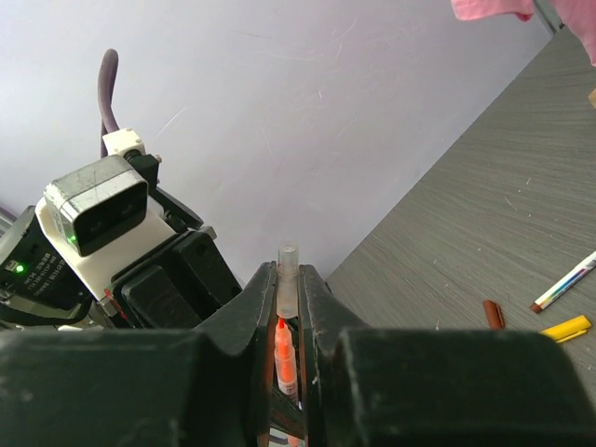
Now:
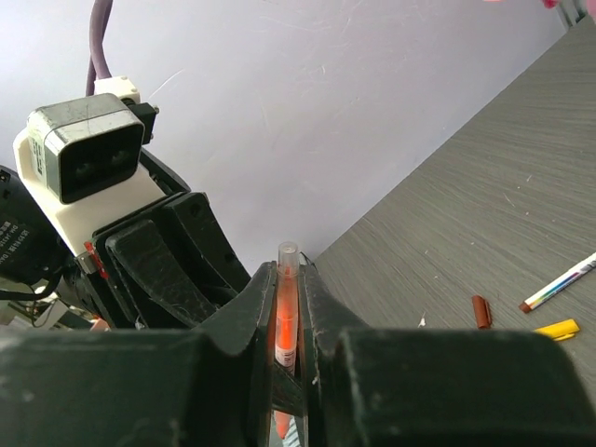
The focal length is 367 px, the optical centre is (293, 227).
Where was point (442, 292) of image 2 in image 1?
[454, 300]
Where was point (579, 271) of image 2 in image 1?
[585, 267]
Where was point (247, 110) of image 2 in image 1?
[250, 139]
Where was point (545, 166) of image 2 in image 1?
[542, 168]
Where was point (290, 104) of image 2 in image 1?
[290, 130]
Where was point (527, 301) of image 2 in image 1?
[537, 301]
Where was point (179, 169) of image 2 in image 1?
[189, 200]
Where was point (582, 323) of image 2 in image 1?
[592, 318]
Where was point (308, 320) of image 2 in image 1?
on the gripper
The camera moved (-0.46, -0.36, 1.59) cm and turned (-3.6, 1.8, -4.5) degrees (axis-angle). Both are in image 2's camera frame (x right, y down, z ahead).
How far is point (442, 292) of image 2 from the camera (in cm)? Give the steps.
Match in image 1: (454, 300)
Lens distortion: small
Corrected for the turn = (454, 300) rotated by (3.6, -1.8, 4.5) degrees = (434, 287)
Shift in x = 434 - 442 = -8 px, too small to triangulate
Depth by eye ~ 46.3 cm
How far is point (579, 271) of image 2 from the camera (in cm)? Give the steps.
Match in image 1: (585, 267)
Lens distortion: small
Corrected for the turn = (585, 267) rotated by (3.6, -1.8, 4.5) degrees = (562, 265)
Shift in x = 562 - 579 = -17 px
Pixels from centre = 562 - 293 = 269 px
Depth = (focal length * move right - pixels from centre * move ahead) / shift = (367 * (-0.46) - 269 * 1.59) / (-17) = (-168.82 - 427.71) / (-17) = -596.53 / (-17) = 35.1 cm
